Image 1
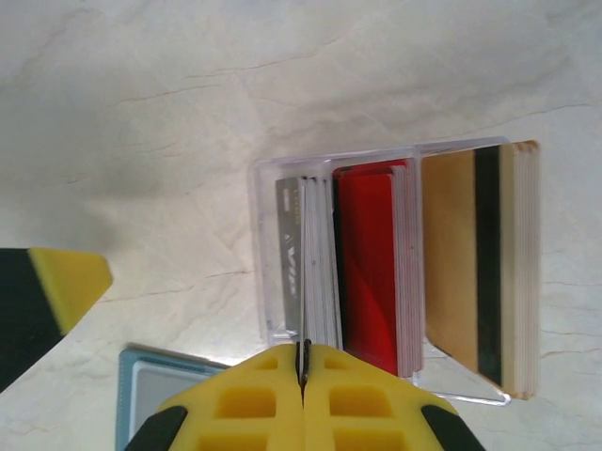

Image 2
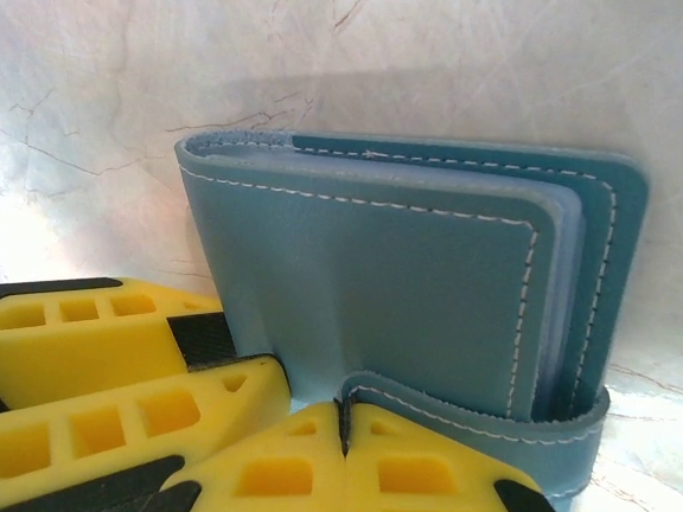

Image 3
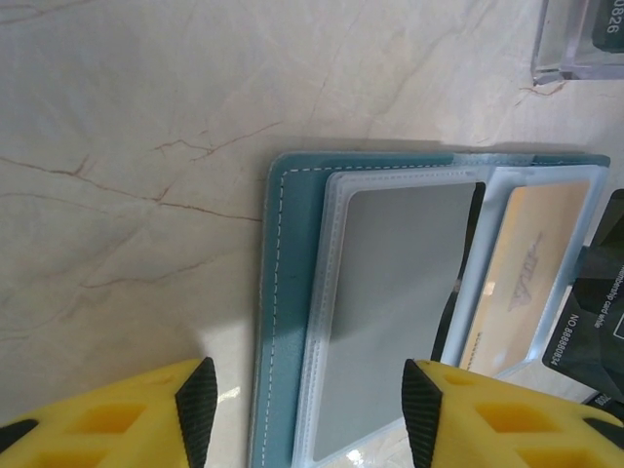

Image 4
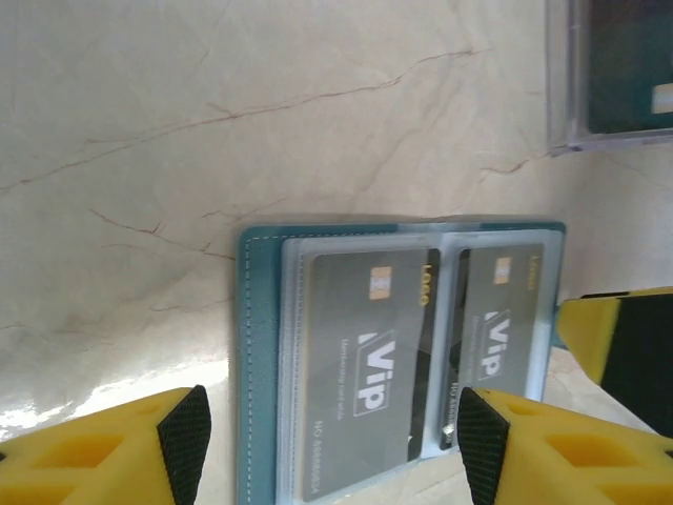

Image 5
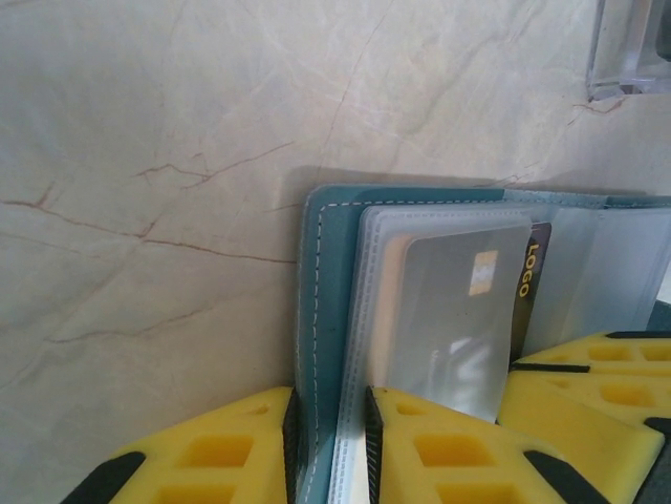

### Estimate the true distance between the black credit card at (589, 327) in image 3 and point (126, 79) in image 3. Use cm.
20

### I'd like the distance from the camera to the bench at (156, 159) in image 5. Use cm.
6

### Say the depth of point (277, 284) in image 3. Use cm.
9

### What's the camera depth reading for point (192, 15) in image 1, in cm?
21

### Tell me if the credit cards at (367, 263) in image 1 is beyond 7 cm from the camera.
Yes.

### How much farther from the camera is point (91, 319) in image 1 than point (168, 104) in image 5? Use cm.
18

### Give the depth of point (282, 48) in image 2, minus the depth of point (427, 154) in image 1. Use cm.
-11

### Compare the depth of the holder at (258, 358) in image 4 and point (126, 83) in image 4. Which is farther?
holder at (258, 358) in image 4

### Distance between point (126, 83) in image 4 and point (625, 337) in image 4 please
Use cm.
19

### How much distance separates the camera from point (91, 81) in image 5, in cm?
6

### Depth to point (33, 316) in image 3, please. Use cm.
7

